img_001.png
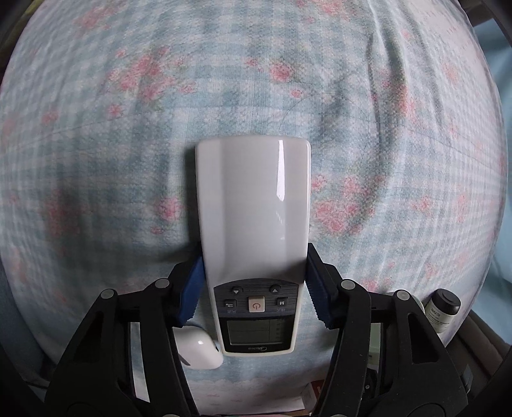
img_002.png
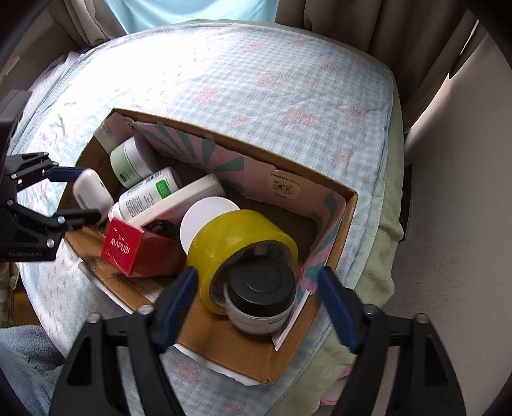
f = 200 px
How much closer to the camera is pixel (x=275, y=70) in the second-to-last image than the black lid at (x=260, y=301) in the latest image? 40 millimeters
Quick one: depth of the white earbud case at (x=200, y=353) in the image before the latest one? 107 millimeters
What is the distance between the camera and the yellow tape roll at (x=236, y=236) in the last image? 144 millimeters
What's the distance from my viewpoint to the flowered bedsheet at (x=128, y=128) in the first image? 84 millimeters
